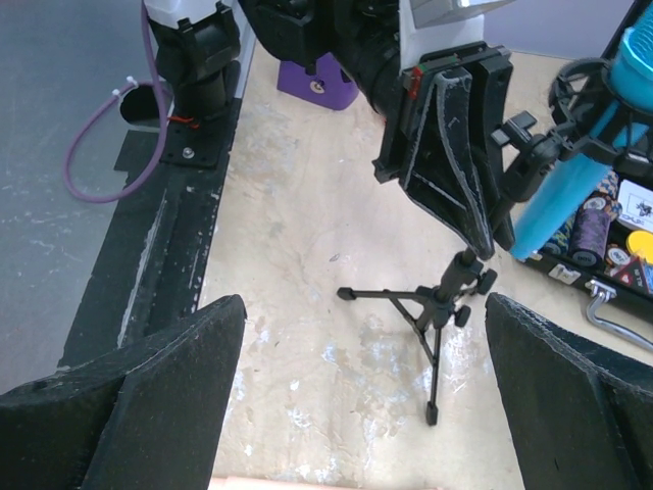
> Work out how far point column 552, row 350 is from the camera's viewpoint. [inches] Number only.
3.7
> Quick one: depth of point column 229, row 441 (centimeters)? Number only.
41.2
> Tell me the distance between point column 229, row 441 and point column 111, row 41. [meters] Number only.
0.579
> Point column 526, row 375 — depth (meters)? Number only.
0.107
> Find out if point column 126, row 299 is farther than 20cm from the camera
yes
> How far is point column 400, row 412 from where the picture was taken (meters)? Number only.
0.432
